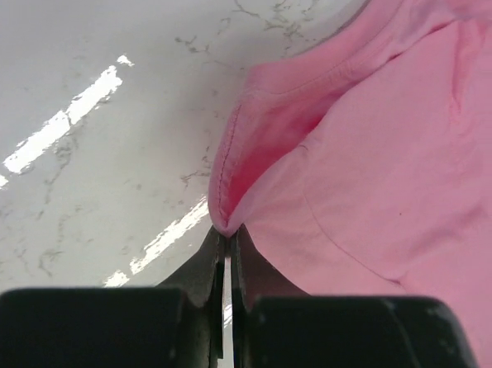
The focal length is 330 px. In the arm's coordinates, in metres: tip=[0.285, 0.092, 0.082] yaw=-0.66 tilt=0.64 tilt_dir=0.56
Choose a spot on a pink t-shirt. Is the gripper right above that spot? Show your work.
Pink t-shirt: at (353, 167)
Spot straight below the gripper: (201, 188)
Offset right in the image: about 0.110 m
Offset up in the image: about 0.010 m
Image right, in the arm's axes = (cos(yaw), sin(yaw)) = (cos(-0.66), sin(-0.66)) = (0.790, -0.613)
Image up, in the arm's axes = (-sin(yaw), cos(yaw)) = (0.613, 0.790)
Move = offset right * image right + offset up * image up = 0.110 * (0.790, -0.613) + 0.010 * (0.613, 0.790) = (0.093, -0.060) m
Target = tip + move = (0.285, 0.092) + (0.093, -0.060) = (0.378, 0.032) m
Length of the move = sqrt(0.093^2 + (-0.060)^2) = 0.111 m
Lined up (within 0.02 m)? 0.111 >= 0.02, so no
